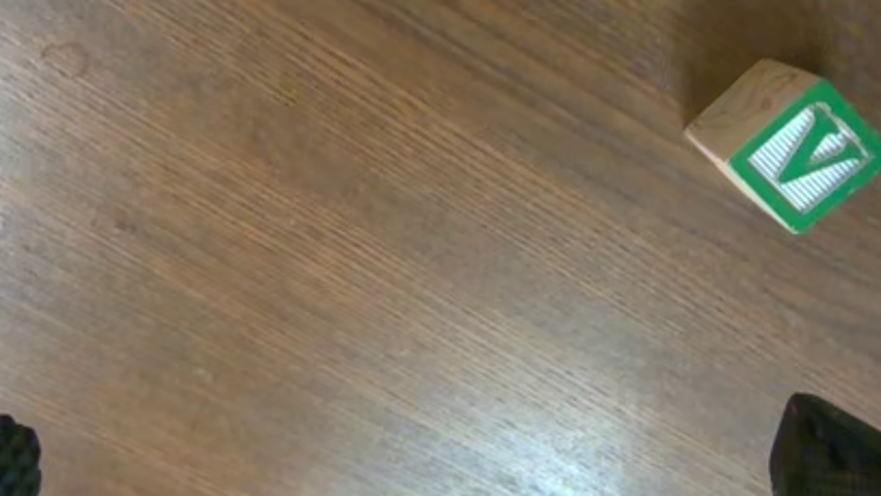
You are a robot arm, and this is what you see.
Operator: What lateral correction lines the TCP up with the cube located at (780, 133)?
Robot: Right: 9.8 cm.
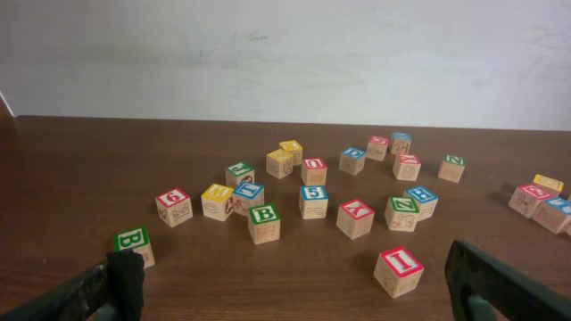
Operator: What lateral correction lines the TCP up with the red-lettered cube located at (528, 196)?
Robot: Right: 31.7 cm.
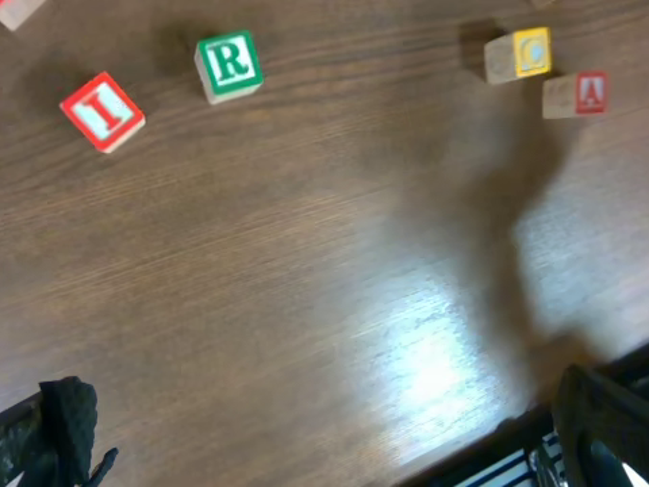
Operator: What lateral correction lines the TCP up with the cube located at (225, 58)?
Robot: Left: 4.8 cm.
